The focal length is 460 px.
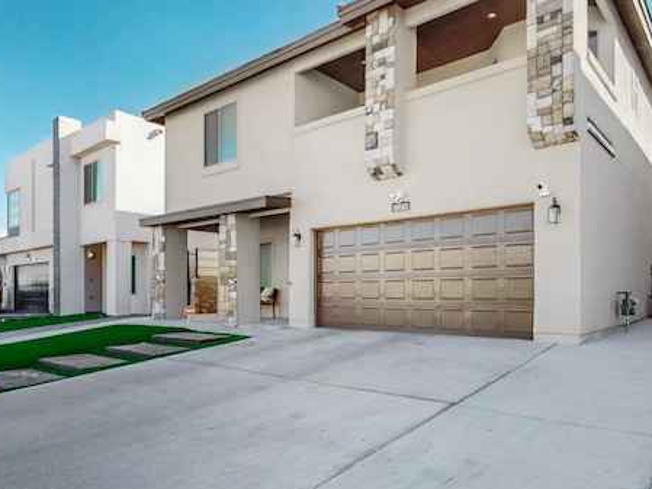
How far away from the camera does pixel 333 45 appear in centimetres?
1059

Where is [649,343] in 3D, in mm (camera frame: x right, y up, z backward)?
(5191, -1584, -7305)

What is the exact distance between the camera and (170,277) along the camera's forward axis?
14.0 m

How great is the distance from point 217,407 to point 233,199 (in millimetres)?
8324

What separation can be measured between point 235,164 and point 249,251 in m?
2.50

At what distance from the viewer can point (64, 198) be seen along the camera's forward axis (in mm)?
18139

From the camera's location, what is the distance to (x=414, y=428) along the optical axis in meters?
3.96

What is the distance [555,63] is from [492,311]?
4.24 meters

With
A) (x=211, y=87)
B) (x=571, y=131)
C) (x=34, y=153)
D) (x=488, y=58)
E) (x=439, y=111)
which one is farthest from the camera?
(x=34, y=153)

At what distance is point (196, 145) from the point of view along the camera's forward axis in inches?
546

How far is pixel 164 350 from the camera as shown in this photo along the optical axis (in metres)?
8.31

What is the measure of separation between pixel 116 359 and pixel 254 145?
21.2 ft

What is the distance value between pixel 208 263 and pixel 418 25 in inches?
451

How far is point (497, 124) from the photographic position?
8059 millimetres

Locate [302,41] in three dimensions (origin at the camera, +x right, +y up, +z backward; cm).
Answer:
(-55, 476, -1066)

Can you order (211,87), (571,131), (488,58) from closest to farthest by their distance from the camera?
(571,131)
(488,58)
(211,87)

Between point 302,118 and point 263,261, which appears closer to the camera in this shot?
point 302,118

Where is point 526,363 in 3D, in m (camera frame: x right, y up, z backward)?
(2.65, -1.58, -6.05)

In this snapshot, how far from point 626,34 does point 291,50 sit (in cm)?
796

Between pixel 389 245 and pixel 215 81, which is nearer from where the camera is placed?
pixel 389 245

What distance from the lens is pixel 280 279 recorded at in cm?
1351

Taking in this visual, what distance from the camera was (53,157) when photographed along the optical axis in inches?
761

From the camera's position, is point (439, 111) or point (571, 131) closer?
point (571, 131)
